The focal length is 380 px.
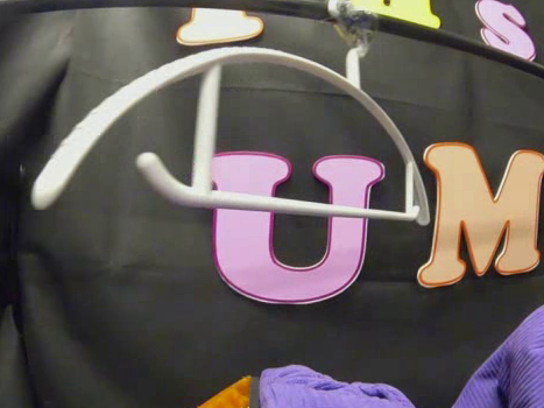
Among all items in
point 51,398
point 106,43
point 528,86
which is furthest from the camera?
point 528,86

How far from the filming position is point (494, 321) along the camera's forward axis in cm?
62.2

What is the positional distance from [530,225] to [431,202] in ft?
0.848

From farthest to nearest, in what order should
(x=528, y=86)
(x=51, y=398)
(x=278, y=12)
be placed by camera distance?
1. (x=528, y=86)
2. (x=51, y=398)
3. (x=278, y=12)

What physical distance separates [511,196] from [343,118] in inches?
14.97

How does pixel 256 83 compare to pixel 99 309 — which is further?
pixel 256 83

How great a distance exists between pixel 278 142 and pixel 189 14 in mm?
354

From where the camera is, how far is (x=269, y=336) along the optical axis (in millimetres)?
588

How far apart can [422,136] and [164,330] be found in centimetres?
58.3

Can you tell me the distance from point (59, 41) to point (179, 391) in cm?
74.1

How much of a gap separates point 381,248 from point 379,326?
159 mm

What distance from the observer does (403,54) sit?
649 millimetres

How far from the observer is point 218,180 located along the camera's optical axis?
2.018 ft

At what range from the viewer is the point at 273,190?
0.619 meters

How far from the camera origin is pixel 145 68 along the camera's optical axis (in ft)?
2.024

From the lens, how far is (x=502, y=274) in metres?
0.631

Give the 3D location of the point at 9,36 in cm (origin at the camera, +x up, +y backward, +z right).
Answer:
(30.8, -43.1, -42.0)

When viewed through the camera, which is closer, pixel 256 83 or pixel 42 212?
pixel 42 212

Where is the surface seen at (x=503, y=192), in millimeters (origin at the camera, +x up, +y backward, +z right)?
(25, -623, 450)

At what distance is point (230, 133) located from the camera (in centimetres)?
62.3

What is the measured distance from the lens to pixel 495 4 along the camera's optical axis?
716mm

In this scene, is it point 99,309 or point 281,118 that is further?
point 281,118

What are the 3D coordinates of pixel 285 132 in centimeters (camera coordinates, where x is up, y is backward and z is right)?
(14.0, -62.7, 2.4)
